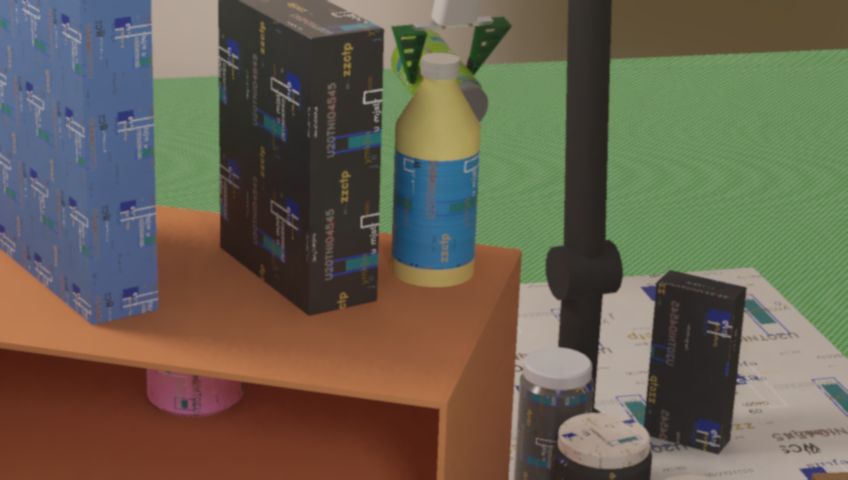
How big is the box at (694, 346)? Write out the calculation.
Actual size ≈ 17.4 cm
Endpoints: (684, 445), (702, 277)
Size in the image = √((702 − 684)² + (445 − 277)²) = 169 px
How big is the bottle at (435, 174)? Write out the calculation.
Actual size ≈ 18.8 cm
Endpoints: (431, 286), (441, 53)
Size in the image = √((441 − 431)² + (286 − 53)²) = 233 px
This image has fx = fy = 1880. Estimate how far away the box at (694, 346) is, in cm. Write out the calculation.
Distance from the camera = focal length × actual size / size in the image = 1880 × 17.4 / 169 = 193.6 cm
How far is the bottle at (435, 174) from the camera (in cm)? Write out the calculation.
Distance from the camera = focal length × actual size / size in the image = 1880 × 18.8 / 233 = 151.7 cm
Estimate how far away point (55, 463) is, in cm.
150.5
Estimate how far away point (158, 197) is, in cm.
497.6
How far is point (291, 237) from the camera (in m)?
1.45
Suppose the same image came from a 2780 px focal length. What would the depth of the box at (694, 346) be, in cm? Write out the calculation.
Distance from the camera = focal length × actual size / size in the image = 2780 × 17.4 / 169 = 286.2 cm
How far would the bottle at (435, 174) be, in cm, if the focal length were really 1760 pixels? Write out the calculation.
Distance from the camera = focal length × actual size / size in the image = 1760 × 18.8 / 233 = 142.0 cm
